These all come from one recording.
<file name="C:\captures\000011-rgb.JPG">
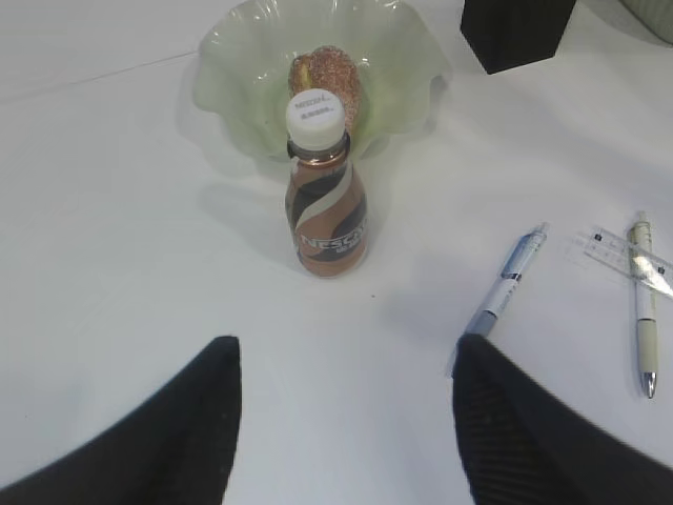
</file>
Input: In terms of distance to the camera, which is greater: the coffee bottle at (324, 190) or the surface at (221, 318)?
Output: The surface at (221, 318).
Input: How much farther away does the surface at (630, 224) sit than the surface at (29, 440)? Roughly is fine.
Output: Around 57 millimetres.
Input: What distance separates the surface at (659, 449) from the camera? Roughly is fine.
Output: Around 335 millimetres.
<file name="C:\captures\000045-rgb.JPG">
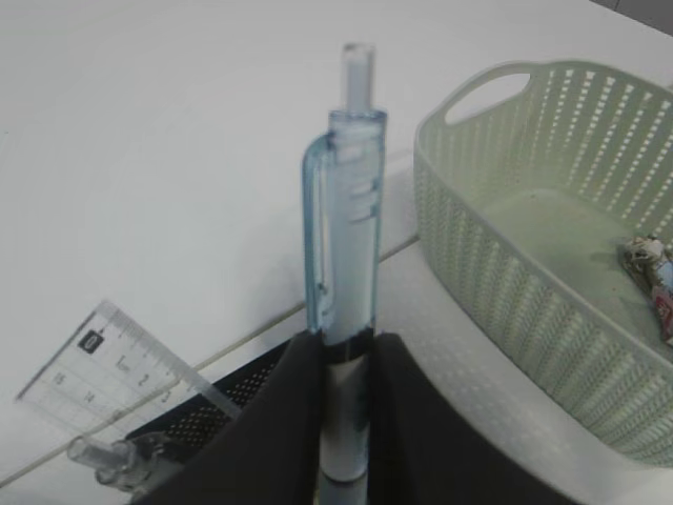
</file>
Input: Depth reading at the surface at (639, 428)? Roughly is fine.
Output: Around 214 millimetres.
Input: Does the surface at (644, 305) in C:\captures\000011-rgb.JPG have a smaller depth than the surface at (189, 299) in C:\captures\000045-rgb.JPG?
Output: Nope.
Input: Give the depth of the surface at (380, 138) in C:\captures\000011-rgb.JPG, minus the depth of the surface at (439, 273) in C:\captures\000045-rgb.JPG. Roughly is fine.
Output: 164 millimetres.
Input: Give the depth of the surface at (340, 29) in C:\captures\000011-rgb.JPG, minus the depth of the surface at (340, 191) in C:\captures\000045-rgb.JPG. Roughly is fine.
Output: 416 millimetres.
